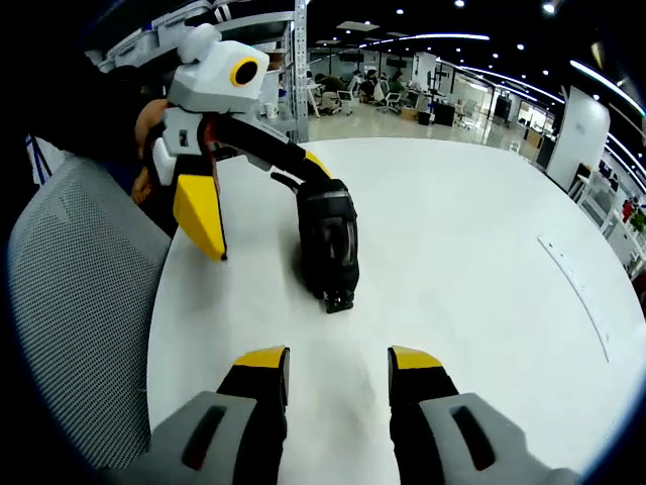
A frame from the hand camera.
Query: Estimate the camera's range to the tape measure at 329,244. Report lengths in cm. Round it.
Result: 16 centimetres
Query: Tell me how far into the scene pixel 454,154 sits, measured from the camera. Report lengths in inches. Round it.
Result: 19 inches
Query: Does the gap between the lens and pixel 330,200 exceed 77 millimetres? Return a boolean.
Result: true
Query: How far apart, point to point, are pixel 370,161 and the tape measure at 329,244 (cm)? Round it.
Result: 30 centimetres
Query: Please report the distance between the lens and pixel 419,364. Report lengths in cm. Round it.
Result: 8 centimetres
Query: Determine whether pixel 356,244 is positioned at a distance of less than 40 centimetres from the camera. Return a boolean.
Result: true
